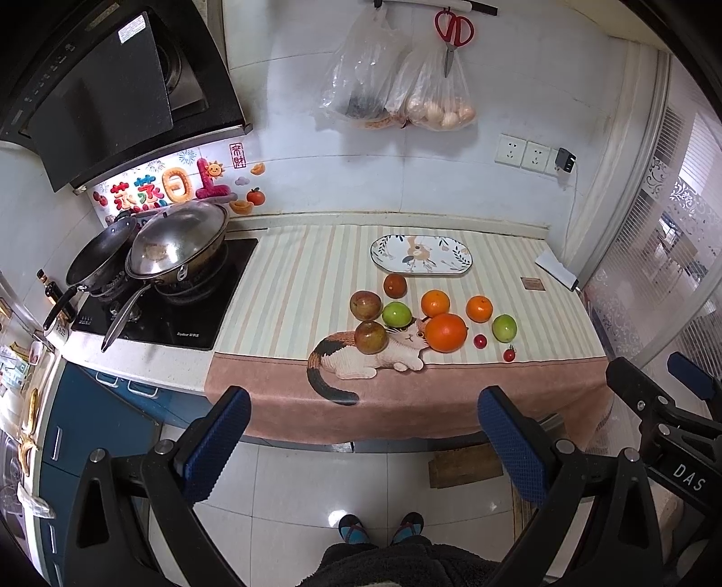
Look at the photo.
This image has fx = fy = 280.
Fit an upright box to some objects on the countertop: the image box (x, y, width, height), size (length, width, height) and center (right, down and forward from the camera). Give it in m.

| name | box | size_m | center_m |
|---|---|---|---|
| large orange fruit | [425, 313, 43, 40] | [0.081, 0.059, 0.062] | [0.172, 0.085, 0.539] |
| brown round fruit | [354, 321, 35, 33] | [0.060, 0.047, 0.054] | [0.022, 0.093, 0.538] |
| green fruit | [492, 314, 26, 30] | [0.052, 0.051, 0.047] | [0.312, 0.081, 0.551] |

